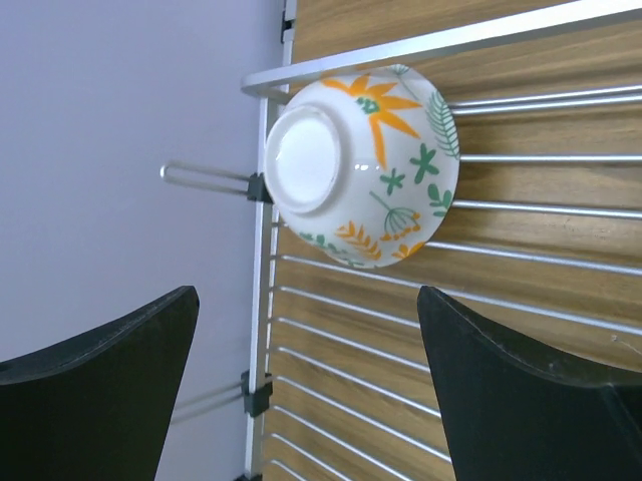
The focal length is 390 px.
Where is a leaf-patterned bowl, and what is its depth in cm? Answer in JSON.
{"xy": [362, 147], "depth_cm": 18.2}
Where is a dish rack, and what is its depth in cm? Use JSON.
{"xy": [552, 20], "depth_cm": 13.1}
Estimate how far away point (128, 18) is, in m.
0.280
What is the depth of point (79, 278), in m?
0.282
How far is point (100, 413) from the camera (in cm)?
8.6
